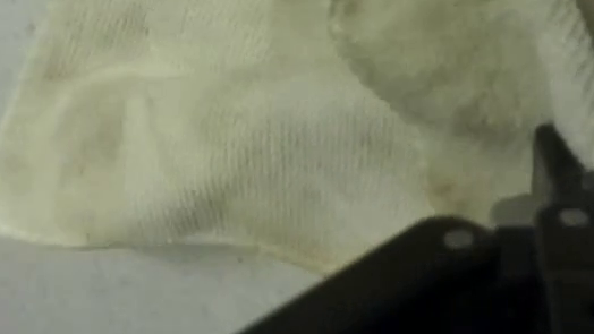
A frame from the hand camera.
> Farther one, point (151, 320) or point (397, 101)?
point (151, 320)
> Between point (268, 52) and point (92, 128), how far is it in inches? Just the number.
2.9
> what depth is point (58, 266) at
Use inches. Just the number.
13.7
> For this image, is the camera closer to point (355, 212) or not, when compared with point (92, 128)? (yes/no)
Yes.
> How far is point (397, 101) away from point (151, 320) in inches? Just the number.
7.0
